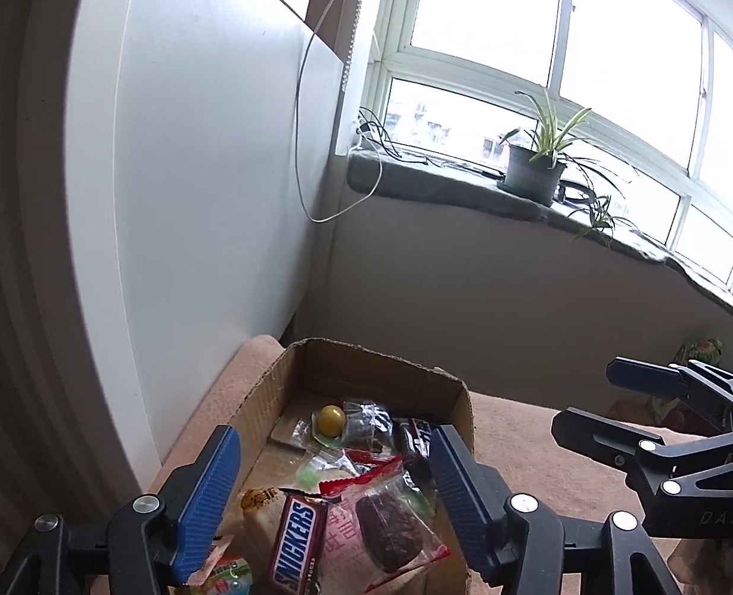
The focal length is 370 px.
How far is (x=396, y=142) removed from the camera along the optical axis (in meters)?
1.425

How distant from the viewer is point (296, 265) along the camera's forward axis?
2.153ft

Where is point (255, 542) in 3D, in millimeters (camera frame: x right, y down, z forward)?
(-68, 154, 187)

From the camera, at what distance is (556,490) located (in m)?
0.297

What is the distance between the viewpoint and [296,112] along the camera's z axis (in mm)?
436

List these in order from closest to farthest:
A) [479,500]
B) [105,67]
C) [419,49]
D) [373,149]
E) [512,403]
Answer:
[479,500] → [105,67] → [512,403] → [373,149] → [419,49]

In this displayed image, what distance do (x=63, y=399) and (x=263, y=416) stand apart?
0.160 meters

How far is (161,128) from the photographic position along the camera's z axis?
0.178 meters

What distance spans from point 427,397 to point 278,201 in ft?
1.006

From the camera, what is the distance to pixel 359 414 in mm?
303

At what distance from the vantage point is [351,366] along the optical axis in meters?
0.346

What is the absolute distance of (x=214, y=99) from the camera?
0.753ft

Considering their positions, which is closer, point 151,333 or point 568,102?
point 151,333

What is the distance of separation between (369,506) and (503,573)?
0.433ft

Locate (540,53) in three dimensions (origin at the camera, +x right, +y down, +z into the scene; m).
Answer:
(0.747, -1.041, 1.163)

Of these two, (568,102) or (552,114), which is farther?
(568,102)

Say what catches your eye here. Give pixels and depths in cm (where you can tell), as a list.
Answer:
- shallow cardboard box (461,411): 30.8 cm
- potted plant (533,164): 73.8 cm
- clear-wrapped brown cake (390,527)
- bag (330,419): 30.1 cm

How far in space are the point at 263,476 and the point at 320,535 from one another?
0.103 meters
